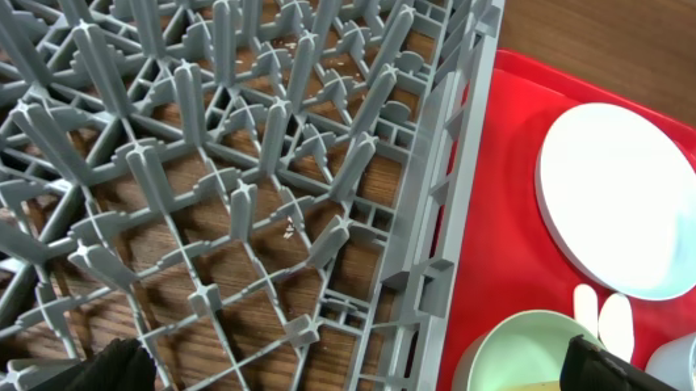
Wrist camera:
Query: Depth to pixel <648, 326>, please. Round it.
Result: 0.35 meters.
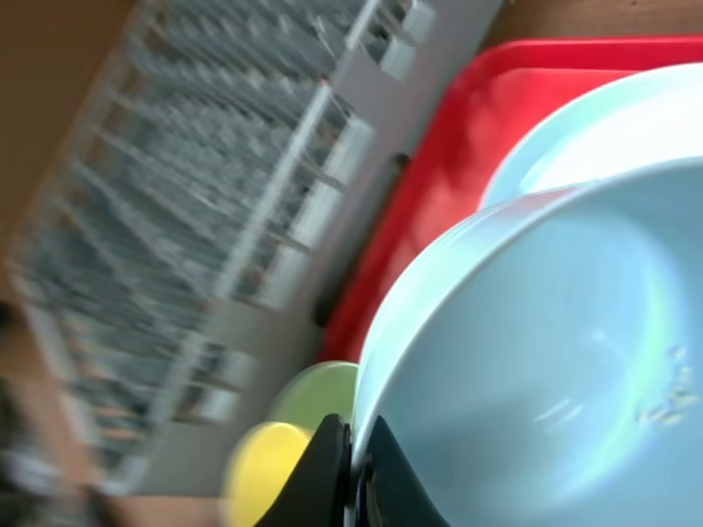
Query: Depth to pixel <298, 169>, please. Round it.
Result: 0.32 meters.
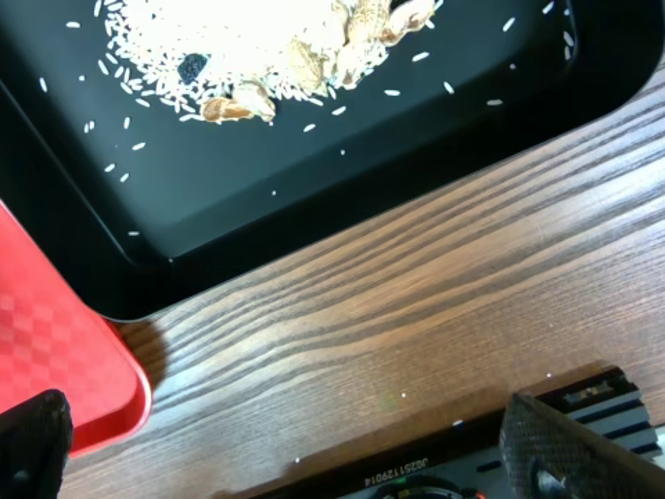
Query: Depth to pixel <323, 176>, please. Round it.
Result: 0.23 meters.
